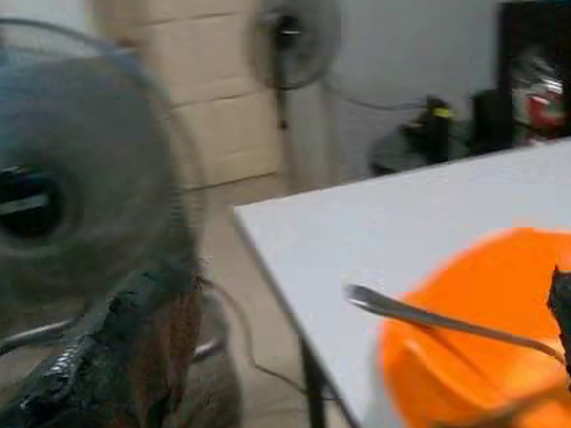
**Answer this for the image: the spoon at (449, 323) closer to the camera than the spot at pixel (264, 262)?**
Yes.

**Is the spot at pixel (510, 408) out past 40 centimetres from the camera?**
No.

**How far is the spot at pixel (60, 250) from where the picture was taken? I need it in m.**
0.748 metres.

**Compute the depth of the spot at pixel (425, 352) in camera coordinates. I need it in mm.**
264 millimetres.

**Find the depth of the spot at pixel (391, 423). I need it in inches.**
11.2 inches.

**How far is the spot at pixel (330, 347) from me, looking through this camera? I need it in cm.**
36.6 centimetres.

